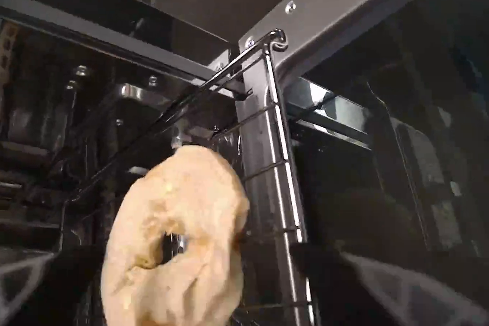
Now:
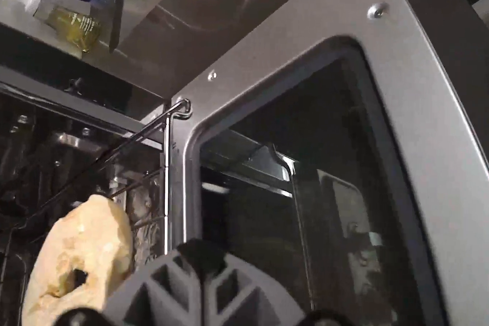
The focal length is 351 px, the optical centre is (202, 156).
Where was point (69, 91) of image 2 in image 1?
[131, 35]
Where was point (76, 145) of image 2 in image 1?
[140, 98]
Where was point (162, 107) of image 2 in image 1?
[226, 53]
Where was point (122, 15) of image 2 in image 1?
out of view
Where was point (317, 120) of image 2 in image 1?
[431, 45]
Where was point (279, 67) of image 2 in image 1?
out of view
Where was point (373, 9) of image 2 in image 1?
out of view
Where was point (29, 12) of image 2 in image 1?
out of view
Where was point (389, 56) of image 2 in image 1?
out of view
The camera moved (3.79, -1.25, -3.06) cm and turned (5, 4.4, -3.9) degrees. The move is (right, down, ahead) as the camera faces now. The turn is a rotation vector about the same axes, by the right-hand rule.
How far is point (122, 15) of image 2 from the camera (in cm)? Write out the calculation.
Match in image 1: out of view, so can't triangulate
Depth: about 72.4 cm
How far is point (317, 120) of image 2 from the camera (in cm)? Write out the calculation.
Match in image 1: (431, 45)
Lens distortion: too large to triangulate
Depth: about 21.4 cm
